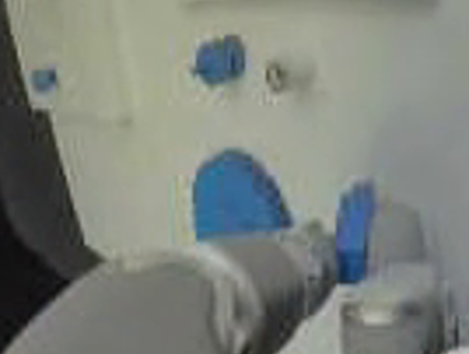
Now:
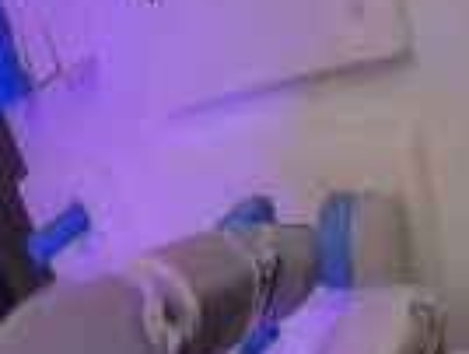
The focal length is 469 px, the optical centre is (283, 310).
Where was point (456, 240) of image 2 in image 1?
out of view
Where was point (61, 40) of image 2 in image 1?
out of view
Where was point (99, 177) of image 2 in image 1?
out of view
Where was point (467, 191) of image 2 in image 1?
out of view
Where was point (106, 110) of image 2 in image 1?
out of view
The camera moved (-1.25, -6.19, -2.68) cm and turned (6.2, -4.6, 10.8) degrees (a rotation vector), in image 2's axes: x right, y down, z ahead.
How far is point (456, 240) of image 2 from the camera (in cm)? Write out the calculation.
Same point in image 1: out of view, so can't triangulate
Depth ≈ 12.3 cm
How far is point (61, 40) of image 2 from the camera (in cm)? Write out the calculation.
Same point in image 1: out of view, so can't triangulate
Depth ≈ 18.0 cm
